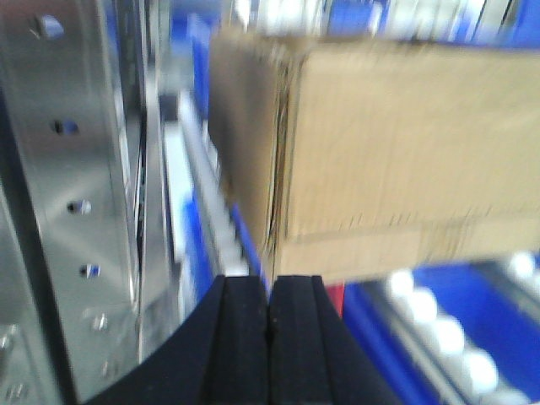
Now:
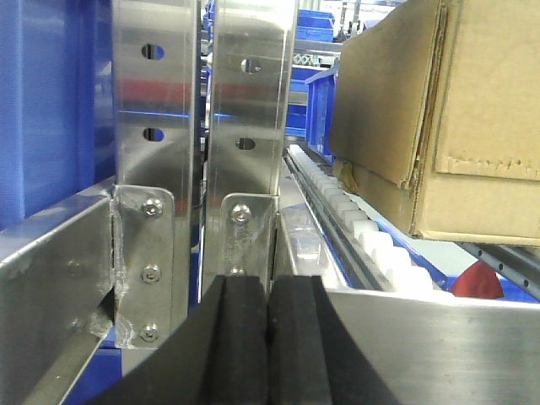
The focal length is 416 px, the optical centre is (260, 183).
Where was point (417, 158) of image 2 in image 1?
[271, 225]
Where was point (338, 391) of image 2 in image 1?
on the gripper
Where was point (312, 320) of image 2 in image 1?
on the gripper
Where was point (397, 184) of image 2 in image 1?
[258, 239]
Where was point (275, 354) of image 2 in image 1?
on the gripper
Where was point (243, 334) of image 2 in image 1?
on the gripper
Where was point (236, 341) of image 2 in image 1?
on the gripper
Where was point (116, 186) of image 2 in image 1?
out of view
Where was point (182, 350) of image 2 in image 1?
on the gripper
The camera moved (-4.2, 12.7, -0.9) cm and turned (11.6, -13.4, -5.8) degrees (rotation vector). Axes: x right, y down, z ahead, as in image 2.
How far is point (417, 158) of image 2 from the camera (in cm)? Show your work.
Match in image 1: (271, 225)
Lens distortion: small
Without the rotation = (271, 225) rotated by (-11.6, 13.4, 5.8) degrees = (364, 323)
Disparity in y = 323 − 158 = 165 px
Pixels from centre = 323 − 183 = 140 px
Depth = (focal length × move down − pixels from centre × move ahead) / disparity = (416 × 12.7 − 140 × (-0.9)) / 165 = (5283.2 − (-126)) / 165 = 5409.2 / 165 = 32.8 cm
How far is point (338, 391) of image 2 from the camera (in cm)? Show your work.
Match in image 1: it moves with the camera, so can't triangulate
Depth ≈ 6.8 cm
